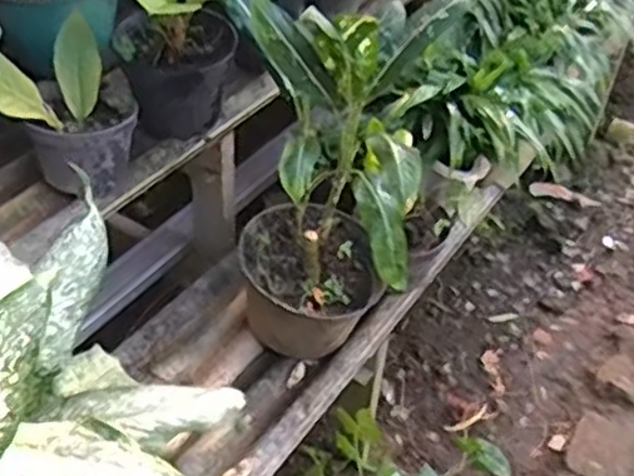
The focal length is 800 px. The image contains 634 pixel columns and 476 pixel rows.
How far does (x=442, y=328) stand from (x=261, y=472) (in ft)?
3.333

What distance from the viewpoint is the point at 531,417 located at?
190.2 cm

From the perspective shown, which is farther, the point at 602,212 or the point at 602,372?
the point at 602,212

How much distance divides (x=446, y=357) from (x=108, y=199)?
113.5 centimetres

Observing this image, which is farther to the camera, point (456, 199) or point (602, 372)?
point (602, 372)

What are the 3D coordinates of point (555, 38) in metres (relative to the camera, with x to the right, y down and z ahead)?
(0.534, -0.447, 1.829)

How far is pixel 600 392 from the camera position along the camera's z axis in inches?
77.16

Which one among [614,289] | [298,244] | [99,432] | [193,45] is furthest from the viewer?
[614,289]

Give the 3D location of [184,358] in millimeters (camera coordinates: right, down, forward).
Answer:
(-228, 209, 1366)

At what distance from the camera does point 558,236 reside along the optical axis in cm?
245.1

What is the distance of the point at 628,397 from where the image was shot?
6.412 ft

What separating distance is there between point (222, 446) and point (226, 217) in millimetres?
480

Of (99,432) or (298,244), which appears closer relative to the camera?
(99,432)

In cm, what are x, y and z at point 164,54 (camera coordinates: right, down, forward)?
(-24.0, -28.9, 125.9)

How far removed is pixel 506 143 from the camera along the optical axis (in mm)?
1529

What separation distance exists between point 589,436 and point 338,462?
604 millimetres

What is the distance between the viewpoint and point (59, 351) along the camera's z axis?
27.53 inches

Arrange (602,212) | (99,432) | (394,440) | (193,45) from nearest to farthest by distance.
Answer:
(99,432) < (193,45) < (394,440) < (602,212)

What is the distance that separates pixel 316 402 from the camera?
132.6 centimetres

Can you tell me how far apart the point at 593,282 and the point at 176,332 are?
53.45 inches

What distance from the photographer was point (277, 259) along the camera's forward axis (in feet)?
4.469

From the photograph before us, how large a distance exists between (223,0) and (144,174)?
0.306 metres

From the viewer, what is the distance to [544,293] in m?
2.258
